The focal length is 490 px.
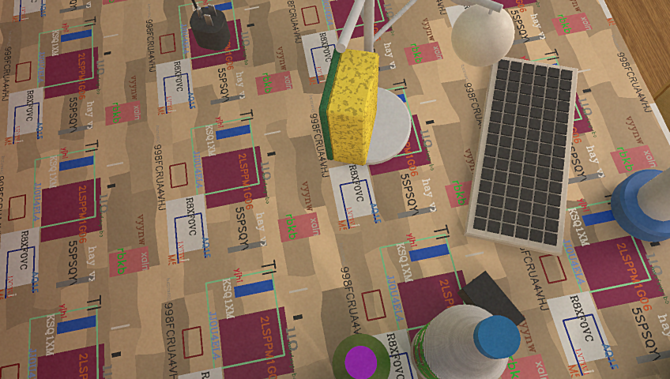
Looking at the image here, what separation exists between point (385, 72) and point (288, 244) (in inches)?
12.55

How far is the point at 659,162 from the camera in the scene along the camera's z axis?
27.95 inches

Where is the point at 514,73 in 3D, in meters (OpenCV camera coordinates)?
(0.278, -0.180, 0.757)

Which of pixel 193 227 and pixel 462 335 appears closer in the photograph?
pixel 462 335

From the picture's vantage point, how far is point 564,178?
69.5 centimetres

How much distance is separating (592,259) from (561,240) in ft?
0.168

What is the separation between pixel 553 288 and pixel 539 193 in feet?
0.431

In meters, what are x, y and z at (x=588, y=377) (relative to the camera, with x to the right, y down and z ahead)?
(0.318, 0.236, 0.615)

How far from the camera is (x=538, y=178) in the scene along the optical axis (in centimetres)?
69.7

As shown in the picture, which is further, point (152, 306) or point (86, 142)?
point (86, 142)

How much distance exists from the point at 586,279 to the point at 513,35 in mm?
382

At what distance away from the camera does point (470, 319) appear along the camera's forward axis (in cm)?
43.0

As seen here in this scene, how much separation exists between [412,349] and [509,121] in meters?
0.361

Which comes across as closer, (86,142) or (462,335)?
(462,335)

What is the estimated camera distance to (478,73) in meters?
0.780

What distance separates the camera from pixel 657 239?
25.80 inches

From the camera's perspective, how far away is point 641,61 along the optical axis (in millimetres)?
1781

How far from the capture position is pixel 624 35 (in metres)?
1.823

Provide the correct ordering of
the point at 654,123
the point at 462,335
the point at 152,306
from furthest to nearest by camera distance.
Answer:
the point at 654,123, the point at 152,306, the point at 462,335

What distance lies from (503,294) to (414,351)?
0.453 feet

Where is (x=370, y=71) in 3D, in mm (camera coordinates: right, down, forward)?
(28, -95, 396)

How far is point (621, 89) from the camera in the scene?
2.478 ft

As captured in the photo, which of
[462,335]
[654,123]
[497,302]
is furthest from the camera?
[654,123]
